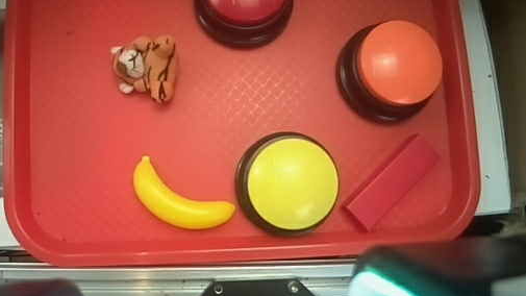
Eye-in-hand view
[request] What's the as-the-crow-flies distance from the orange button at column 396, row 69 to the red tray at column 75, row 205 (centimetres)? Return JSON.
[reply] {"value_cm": 28.4}
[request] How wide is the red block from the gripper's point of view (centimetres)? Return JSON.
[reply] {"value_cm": 2.9}
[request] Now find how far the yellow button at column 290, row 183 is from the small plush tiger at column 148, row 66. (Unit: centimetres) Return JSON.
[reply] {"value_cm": 14.4}
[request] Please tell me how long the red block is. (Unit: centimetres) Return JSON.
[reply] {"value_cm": 8.9}
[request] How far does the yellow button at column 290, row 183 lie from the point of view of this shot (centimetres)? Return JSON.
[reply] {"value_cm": 26.0}
